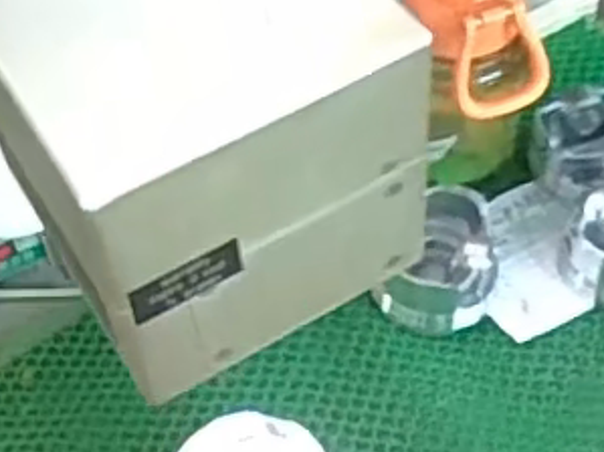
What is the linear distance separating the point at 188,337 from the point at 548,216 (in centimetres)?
47.2

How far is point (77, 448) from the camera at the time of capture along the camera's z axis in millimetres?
646

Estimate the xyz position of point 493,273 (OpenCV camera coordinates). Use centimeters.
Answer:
(11.8, 2.9, 69.5)

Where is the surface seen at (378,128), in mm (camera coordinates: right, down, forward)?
(20, -25, 291)

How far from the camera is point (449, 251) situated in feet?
2.288

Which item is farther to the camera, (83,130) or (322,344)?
(322,344)

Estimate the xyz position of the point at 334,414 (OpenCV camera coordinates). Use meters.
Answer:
(0.018, 0.108, 0.645)

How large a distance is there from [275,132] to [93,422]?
0.427 m

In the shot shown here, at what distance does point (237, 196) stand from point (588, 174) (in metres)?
0.496

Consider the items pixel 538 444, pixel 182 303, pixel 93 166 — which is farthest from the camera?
pixel 538 444

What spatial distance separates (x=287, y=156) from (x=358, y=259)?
0.064 metres

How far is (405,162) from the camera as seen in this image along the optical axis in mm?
307

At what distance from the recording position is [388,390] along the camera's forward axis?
0.657 metres

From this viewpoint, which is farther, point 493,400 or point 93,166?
point 493,400

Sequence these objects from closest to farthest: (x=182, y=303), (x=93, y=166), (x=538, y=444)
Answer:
(x=93, y=166)
(x=182, y=303)
(x=538, y=444)

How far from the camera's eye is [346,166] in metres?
0.292

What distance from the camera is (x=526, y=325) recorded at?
0.684 meters

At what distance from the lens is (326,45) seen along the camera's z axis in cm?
27.7

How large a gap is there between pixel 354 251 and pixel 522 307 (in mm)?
384

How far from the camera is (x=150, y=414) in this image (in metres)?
0.658

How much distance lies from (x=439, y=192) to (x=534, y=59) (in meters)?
0.099

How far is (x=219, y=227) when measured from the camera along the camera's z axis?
28.3 cm
